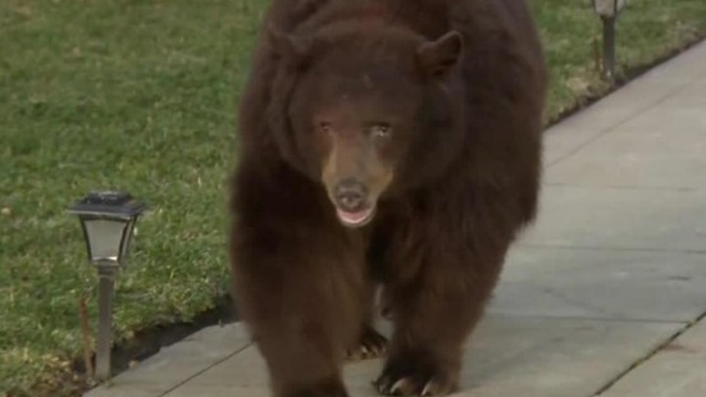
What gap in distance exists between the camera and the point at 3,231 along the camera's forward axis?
633 inches

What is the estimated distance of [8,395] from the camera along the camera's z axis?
12124 mm

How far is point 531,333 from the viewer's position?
1356cm

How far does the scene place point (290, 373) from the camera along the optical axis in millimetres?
11418

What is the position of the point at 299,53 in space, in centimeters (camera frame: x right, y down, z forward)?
(-14, -38, 1108)

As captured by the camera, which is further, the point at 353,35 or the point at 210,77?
the point at 210,77

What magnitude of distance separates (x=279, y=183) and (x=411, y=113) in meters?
0.66

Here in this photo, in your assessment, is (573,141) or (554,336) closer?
(554,336)

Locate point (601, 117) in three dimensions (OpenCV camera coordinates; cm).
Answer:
(121, -40, 2073)

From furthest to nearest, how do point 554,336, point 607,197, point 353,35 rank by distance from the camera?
point 607,197 > point 554,336 > point 353,35

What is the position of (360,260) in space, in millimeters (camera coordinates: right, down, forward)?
(21, 173, 11821)

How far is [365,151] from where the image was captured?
35.7ft

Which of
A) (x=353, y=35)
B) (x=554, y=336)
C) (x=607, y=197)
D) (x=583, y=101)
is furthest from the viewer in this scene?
(x=583, y=101)

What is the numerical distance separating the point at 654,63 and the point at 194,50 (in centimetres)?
267

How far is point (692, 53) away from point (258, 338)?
12.7 metres

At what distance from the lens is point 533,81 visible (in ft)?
40.7

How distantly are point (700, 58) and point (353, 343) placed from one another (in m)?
11.2

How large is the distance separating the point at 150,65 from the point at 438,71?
40.1 feet

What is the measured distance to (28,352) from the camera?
12850 mm

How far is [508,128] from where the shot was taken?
11826mm

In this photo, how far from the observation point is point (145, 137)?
63.9ft

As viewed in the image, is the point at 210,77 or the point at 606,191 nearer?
the point at 606,191

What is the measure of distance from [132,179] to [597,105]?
4184mm
